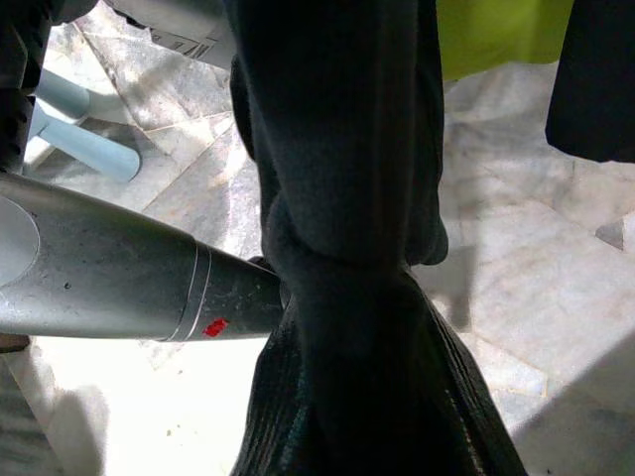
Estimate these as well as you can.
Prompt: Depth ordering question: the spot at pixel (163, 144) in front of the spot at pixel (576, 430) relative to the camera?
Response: No.

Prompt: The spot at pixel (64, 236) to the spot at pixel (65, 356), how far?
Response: 838mm.

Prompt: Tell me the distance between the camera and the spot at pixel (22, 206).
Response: 207mm.

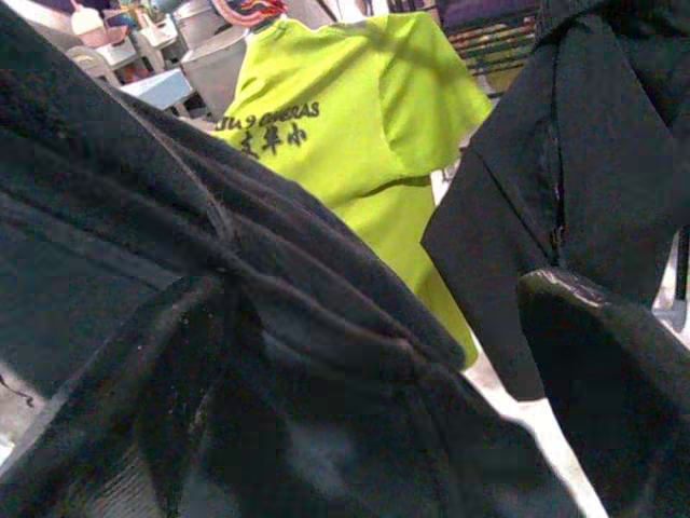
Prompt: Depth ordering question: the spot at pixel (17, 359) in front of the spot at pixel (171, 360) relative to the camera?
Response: No.

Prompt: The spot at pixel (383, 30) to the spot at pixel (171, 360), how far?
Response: 519mm.

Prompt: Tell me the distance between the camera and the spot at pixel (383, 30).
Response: 502mm.

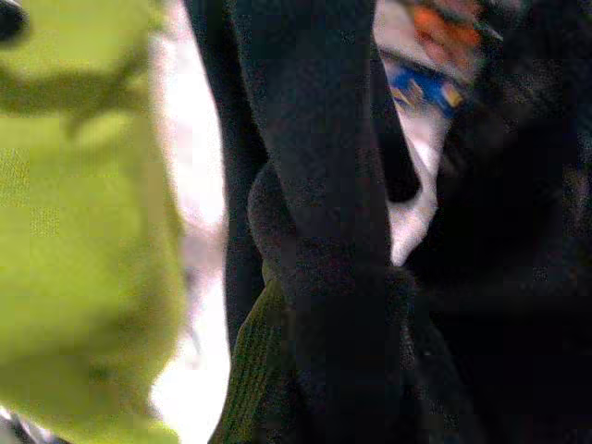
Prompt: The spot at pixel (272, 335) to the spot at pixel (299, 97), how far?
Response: 40mm.

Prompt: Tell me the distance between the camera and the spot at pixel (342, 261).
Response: 56mm.

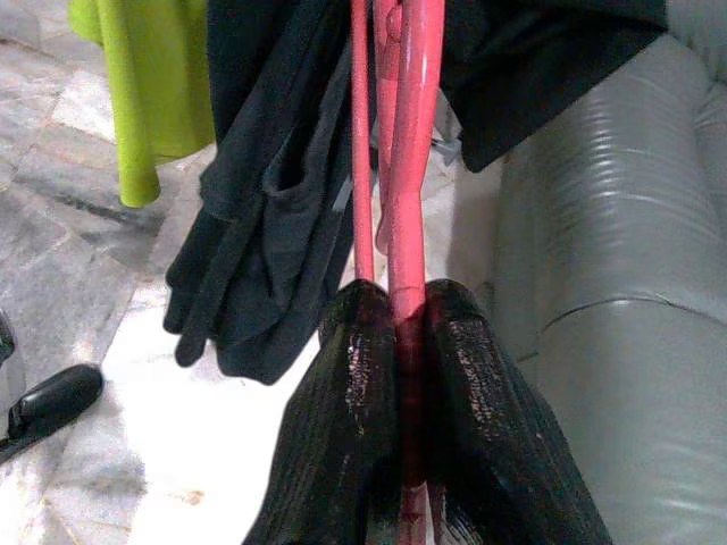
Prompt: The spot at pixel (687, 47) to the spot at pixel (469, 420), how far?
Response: 1007mm.

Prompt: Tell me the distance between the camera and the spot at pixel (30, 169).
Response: 807mm.

